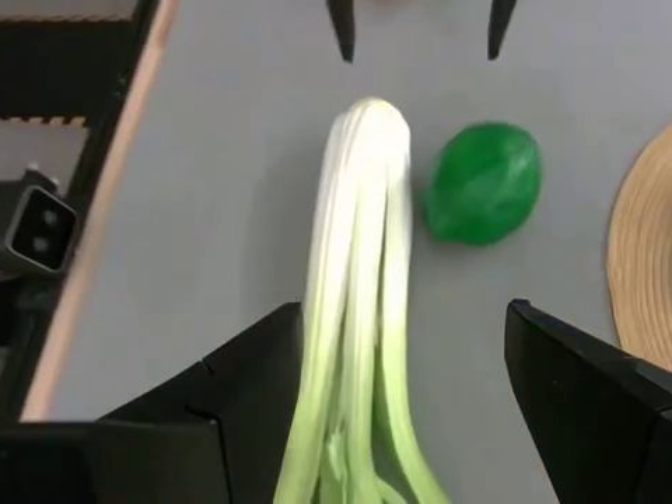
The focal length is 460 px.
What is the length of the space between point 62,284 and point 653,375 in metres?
0.316

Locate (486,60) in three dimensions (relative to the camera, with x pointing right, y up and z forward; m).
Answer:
(0.119, 0.150, 0.347)

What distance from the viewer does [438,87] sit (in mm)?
340

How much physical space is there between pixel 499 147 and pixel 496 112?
0.316ft

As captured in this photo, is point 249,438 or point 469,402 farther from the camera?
point 469,402

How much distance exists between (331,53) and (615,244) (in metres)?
0.252

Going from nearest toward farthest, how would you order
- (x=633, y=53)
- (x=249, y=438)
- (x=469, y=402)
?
(x=249, y=438), (x=469, y=402), (x=633, y=53)

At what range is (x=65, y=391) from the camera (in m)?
0.271

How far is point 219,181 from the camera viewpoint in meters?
0.321

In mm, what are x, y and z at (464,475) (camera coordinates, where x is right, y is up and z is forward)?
(68, -119, 237)

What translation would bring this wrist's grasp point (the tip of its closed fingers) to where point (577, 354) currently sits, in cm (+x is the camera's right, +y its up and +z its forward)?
(2.1, 0.0, -3.6)

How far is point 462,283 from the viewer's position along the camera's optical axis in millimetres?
279

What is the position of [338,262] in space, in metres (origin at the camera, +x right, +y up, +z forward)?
(0.002, -0.006, 0.248)

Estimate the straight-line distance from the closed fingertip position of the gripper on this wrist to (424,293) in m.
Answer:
0.174

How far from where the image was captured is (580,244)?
28.3 cm

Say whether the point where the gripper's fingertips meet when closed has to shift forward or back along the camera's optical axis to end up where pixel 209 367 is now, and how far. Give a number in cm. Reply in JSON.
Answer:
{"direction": "back", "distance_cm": 3.4}

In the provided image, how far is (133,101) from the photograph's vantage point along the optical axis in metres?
0.352

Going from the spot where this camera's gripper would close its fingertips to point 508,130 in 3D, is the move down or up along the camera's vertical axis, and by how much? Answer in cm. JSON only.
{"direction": "up", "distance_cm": 8.7}

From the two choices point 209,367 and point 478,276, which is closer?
point 209,367

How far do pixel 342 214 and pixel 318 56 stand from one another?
0.170 meters

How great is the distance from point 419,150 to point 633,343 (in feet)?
0.602

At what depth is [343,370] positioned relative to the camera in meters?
0.234

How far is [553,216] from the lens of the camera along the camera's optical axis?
0.957 ft

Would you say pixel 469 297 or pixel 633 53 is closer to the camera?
pixel 469 297

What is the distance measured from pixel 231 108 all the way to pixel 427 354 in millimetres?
228

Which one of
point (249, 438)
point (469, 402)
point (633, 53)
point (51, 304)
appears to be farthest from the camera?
point (633, 53)

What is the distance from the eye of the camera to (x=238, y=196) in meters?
0.315
